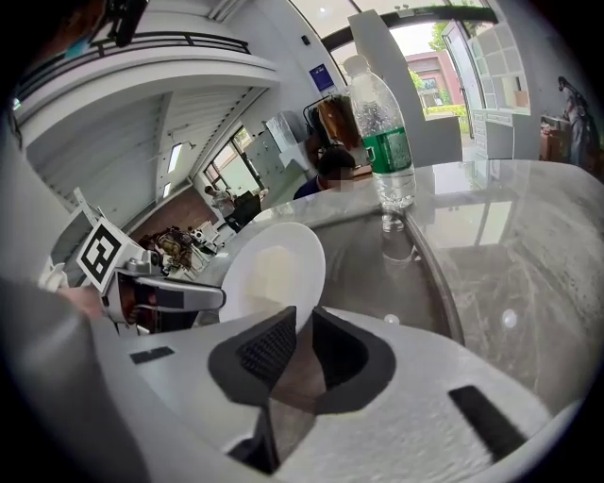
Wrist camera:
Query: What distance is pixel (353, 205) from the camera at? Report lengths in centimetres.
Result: It's 28.1 cm away.
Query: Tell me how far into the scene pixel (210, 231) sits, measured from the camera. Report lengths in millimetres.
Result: Its depth is about 3704 mm.
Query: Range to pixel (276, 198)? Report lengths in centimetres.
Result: 332.8 cm.
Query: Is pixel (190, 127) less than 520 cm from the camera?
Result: Yes.
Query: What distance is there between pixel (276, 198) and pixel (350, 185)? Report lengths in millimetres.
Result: About 3143 mm apart.
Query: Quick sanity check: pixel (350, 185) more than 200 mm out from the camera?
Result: Yes.
